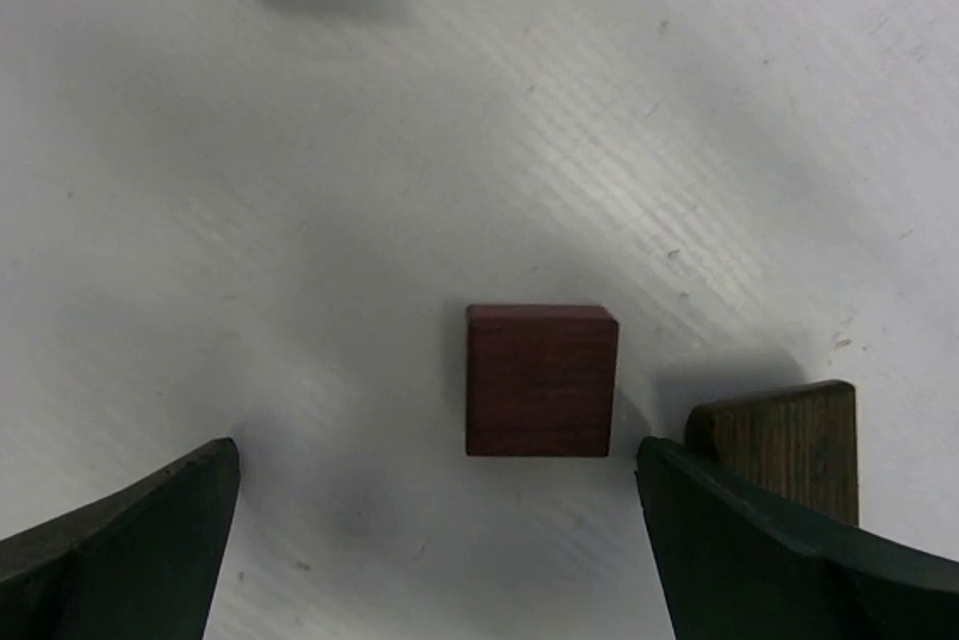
**Question:** Does a leftward nudge carry the dark block at column 786, row 442 toward the centre or away from the centre of the image?
**Answer:** Toward the centre.

**Question:** Which side of the dark reddish-brown cube at column 542, row 360, right or left in the image, would need padding to protect it from a sideways knock against the dark block at column 786, row 442?
**Answer:** Right.

